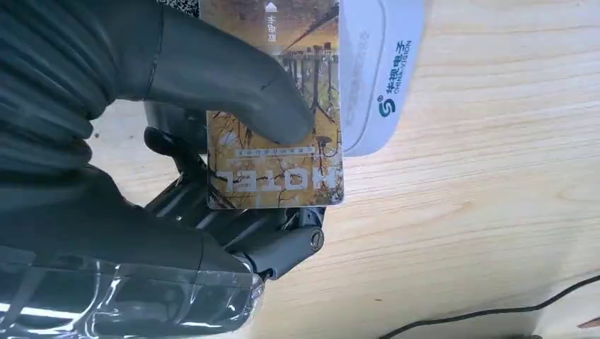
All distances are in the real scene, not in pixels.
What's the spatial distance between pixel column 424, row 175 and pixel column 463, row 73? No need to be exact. 3 inches
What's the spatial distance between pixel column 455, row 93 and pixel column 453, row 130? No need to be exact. 1 inch
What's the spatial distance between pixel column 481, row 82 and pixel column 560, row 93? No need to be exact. 2 inches
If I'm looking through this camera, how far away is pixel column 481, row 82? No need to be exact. 7 inches
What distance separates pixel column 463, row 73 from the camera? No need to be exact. 6 inches
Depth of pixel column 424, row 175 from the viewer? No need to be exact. 8 inches
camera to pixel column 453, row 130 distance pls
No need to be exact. 7 inches
